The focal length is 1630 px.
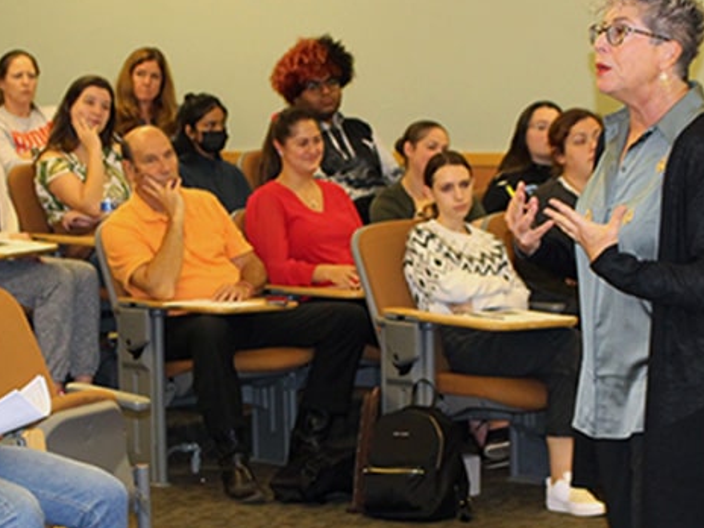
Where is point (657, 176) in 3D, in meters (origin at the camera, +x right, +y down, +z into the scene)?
(0.51, -0.15, 2.72)

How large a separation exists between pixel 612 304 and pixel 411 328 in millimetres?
2320

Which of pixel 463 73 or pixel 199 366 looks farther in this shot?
pixel 463 73

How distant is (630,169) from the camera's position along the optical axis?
9.15 ft

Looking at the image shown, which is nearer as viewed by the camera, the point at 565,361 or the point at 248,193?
the point at 565,361

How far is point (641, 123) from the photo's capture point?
279cm

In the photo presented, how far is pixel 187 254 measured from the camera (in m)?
5.61

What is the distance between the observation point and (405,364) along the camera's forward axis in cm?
513

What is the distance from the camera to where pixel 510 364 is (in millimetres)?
5093

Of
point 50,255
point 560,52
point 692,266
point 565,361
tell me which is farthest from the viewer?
point 560,52

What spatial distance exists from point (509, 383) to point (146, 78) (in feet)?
9.16

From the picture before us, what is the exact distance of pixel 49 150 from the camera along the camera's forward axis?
6226 mm

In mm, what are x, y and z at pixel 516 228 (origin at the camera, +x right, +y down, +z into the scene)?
(297, -64, 2940)

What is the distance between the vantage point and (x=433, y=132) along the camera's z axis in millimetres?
6258

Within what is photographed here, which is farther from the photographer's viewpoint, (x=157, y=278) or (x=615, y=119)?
(x=157, y=278)

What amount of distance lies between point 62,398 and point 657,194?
1.71 metres

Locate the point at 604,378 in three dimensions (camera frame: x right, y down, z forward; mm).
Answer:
(431, 195, 2777)

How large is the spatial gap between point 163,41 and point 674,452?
629cm

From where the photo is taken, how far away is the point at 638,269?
2.60 m

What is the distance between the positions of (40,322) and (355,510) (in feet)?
4.62

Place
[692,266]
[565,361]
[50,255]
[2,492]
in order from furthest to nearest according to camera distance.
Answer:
[50,255] > [565,361] > [2,492] > [692,266]

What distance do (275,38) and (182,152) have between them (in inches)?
71.5

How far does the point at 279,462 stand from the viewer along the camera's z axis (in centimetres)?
580
